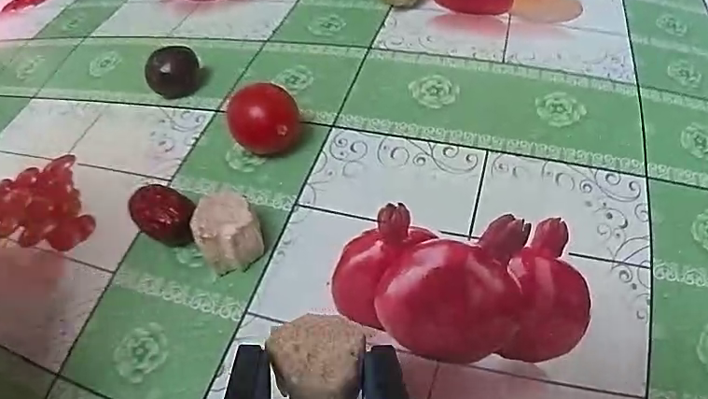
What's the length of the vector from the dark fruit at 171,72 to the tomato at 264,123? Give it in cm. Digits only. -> 8
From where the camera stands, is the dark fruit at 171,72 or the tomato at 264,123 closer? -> tomato
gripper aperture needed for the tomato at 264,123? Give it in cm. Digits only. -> 3
